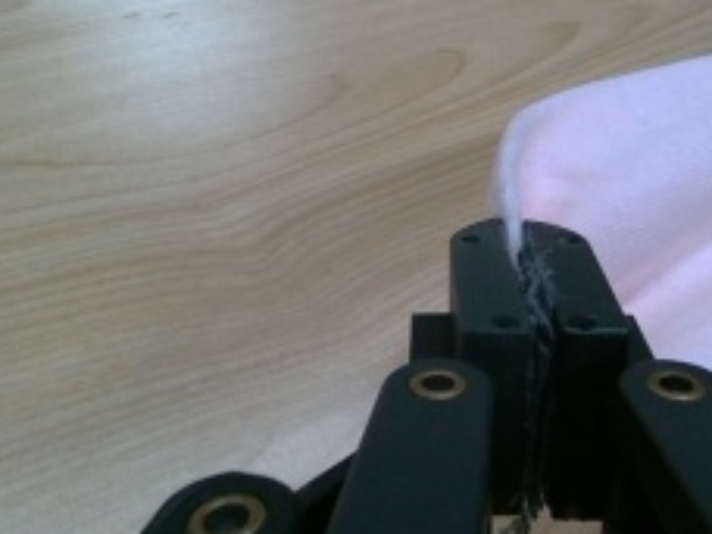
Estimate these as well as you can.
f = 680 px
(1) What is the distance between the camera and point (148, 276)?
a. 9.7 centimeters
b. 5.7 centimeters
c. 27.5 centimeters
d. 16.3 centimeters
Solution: d.
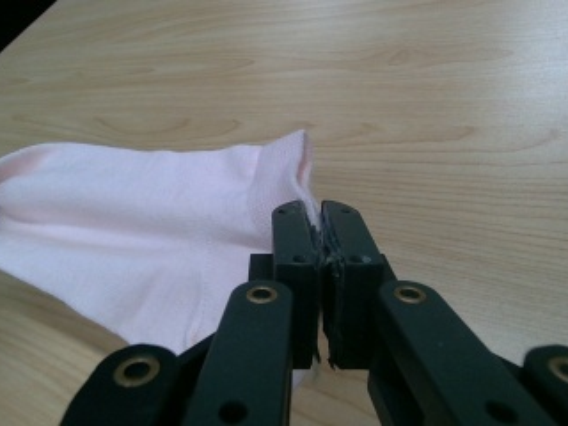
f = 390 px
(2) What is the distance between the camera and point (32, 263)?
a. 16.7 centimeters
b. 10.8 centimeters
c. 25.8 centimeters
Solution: a.
